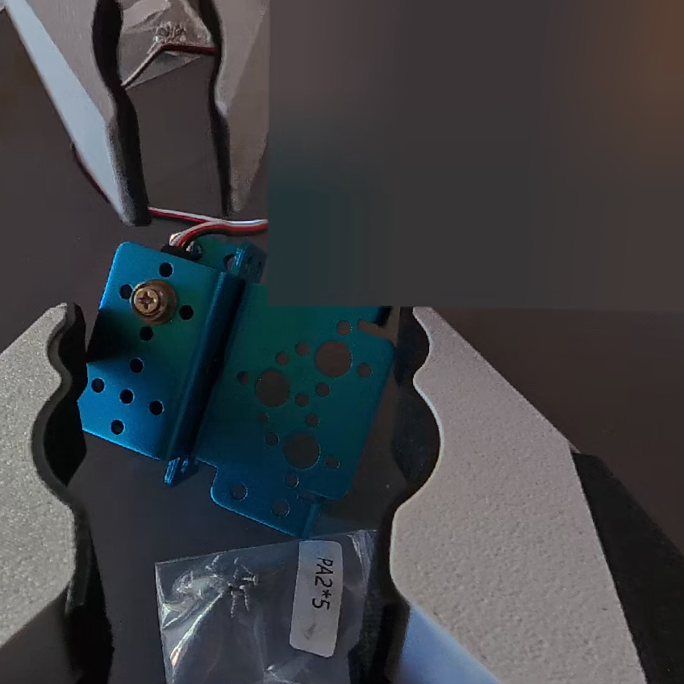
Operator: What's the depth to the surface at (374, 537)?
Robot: 6.2 inches
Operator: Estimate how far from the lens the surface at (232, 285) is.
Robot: 5.4 inches
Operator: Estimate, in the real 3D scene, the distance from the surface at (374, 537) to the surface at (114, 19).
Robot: 5.3 inches
